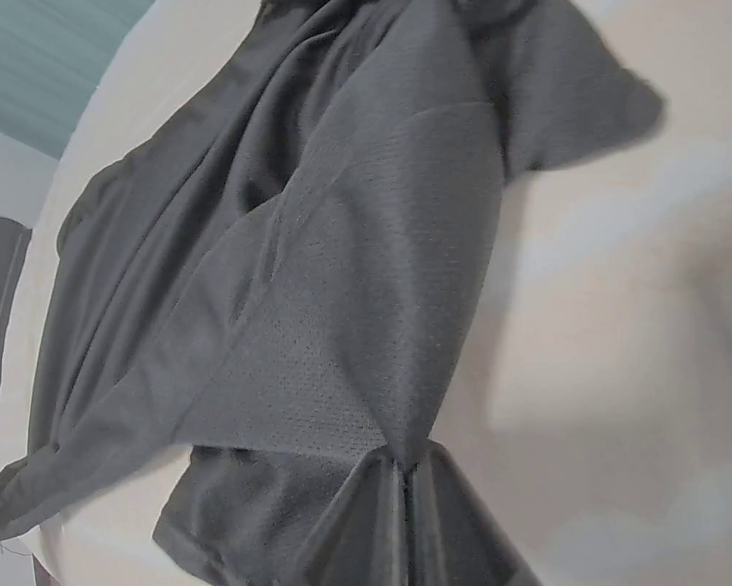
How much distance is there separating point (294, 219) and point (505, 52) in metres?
0.085

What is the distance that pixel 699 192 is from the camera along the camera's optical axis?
2.76 inches

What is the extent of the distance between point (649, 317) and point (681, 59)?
0.079 meters

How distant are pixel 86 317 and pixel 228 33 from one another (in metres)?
0.270

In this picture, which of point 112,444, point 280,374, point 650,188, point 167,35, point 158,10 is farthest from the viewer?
point 158,10

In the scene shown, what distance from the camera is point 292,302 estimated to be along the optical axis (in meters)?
0.109

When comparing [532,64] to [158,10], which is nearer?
[532,64]

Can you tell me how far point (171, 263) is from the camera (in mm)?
184

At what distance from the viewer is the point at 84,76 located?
4.770ft

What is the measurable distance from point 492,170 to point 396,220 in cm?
3.1

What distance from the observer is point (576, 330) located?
0.084 metres

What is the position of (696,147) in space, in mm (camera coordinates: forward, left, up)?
(71, -86, 36)

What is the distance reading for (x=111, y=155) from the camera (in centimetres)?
40.8

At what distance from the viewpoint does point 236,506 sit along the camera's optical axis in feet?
0.396

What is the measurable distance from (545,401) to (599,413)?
0.013 m

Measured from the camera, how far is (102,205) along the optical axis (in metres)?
0.306

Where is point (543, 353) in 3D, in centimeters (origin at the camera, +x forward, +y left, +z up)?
(8.7, -4.4, -1.6)

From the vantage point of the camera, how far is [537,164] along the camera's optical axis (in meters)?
0.097

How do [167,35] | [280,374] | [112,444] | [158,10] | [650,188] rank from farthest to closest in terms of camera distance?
[158,10], [167,35], [112,444], [280,374], [650,188]

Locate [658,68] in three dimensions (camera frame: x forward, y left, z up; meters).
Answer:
(0.080, -0.086, 0.065)

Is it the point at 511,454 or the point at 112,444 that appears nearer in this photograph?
the point at 511,454

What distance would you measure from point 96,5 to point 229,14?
5.265ft

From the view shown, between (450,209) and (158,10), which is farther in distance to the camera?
(158,10)
